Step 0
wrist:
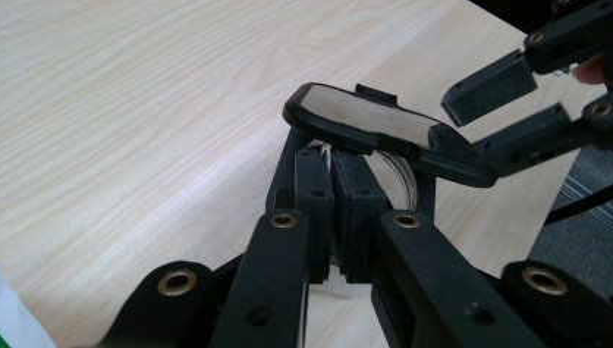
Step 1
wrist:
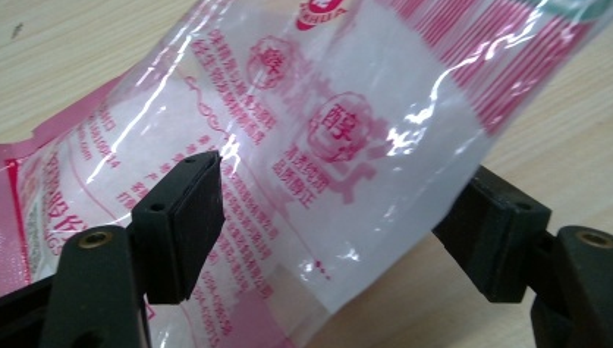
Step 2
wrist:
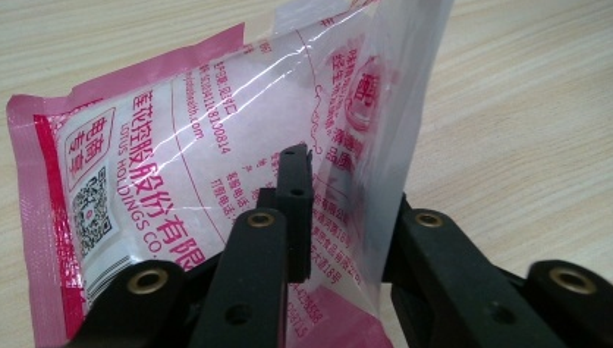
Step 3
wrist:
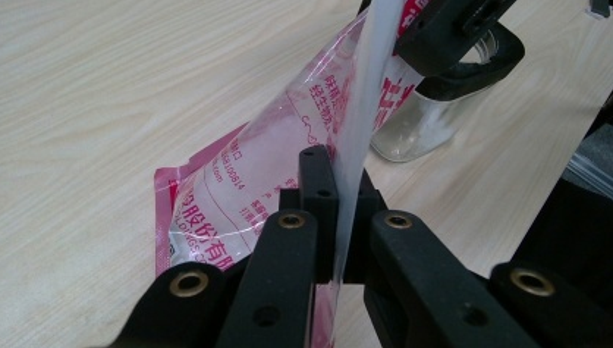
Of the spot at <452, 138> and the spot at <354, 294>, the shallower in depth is the spot at <354, 294>.
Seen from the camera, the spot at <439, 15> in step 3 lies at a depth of 10.2 cm.
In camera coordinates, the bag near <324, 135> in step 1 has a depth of 8.8 cm.
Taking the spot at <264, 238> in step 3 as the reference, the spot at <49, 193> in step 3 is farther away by 11.8 cm.
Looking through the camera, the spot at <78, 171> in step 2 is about 10.2 cm away.
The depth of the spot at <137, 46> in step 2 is 17.2 cm.
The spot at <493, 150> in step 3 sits 25.1 cm from the camera.
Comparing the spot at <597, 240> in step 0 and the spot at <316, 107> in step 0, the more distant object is the spot at <597, 240> in step 0.
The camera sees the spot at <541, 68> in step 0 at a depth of 14.9 cm.
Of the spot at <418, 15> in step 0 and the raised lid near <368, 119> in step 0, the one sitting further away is the spot at <418, 15> in step 0.
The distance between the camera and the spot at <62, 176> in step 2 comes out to 11.3 cm.
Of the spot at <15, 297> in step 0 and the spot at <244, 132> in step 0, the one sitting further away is the spot at <244, 132> in step 0.
